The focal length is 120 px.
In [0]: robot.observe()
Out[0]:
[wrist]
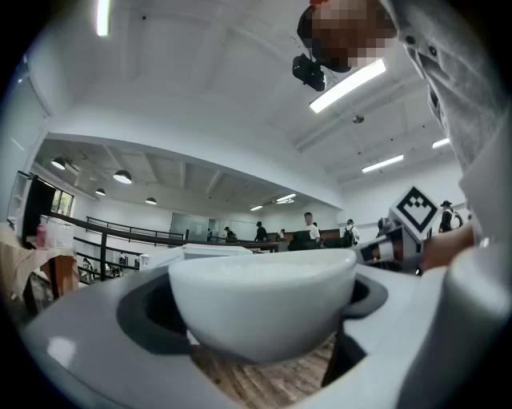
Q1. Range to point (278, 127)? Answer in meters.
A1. 2.77 meters, roughly.

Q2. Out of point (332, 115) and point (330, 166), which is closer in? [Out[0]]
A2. Point (332, 115) is closer.

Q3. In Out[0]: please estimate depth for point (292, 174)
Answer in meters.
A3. It's roughly 2.84 meters from the lens.

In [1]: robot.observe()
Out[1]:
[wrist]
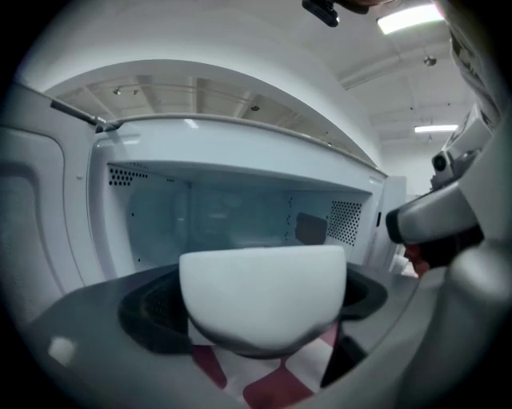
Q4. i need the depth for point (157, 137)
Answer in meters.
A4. Roughly 0.07 meters.

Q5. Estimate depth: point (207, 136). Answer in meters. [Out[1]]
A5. That's 0.08 meters.

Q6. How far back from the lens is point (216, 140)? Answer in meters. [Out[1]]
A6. Roughly 0.08 meters from the viewpoint.

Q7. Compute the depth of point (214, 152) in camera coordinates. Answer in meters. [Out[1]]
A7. The camera is 0.08 meters from point (214, 152).

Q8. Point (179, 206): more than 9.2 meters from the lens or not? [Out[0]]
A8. No

